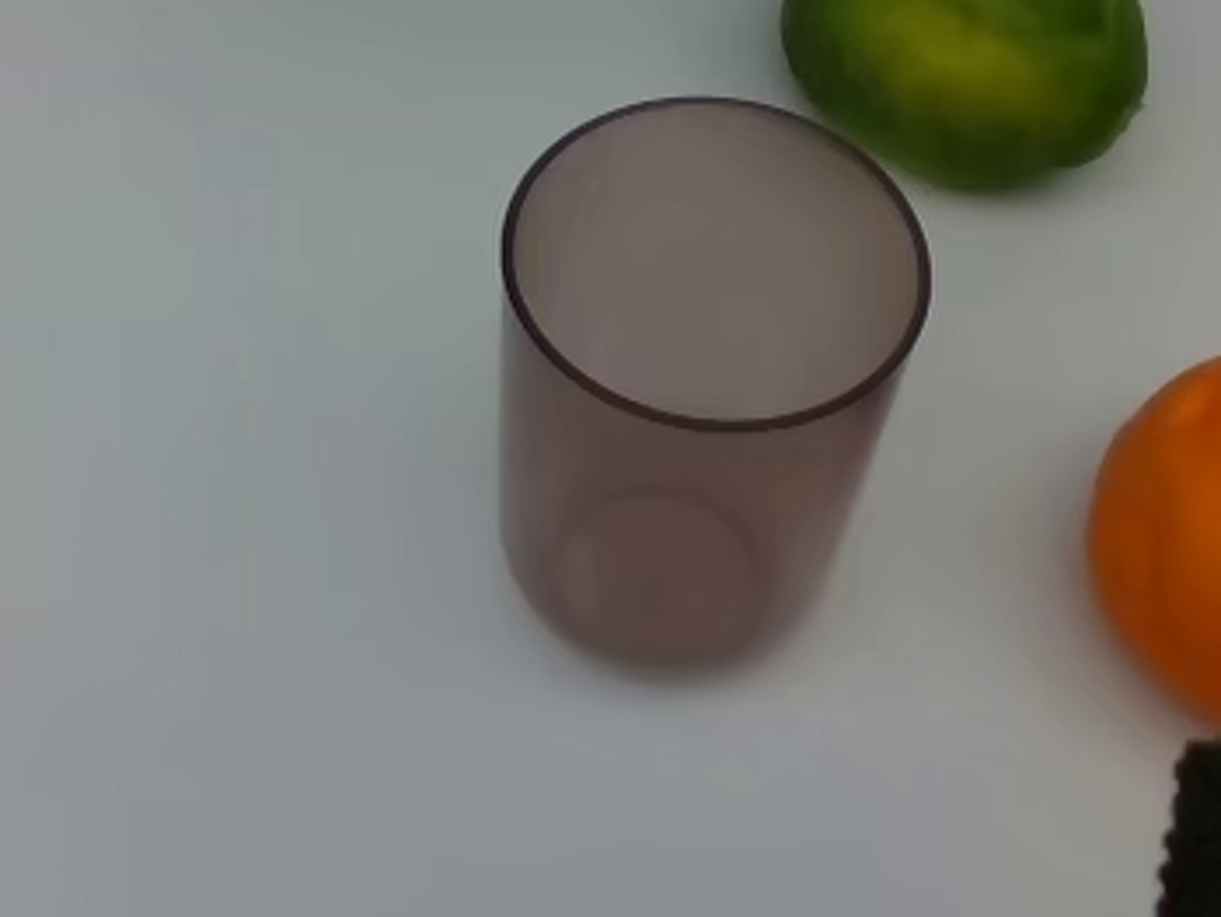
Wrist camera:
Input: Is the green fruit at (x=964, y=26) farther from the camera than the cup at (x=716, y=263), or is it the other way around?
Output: The green fruit
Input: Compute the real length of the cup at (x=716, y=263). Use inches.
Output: 3.9 in
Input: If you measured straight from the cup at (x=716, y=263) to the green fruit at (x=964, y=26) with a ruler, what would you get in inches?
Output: 4.2 in
